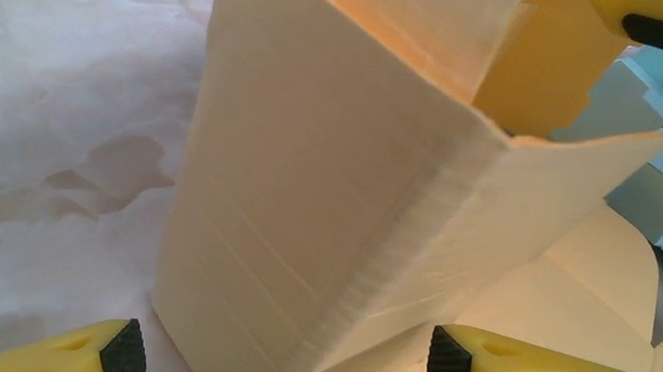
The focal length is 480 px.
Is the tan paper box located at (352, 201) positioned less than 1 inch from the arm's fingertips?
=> No
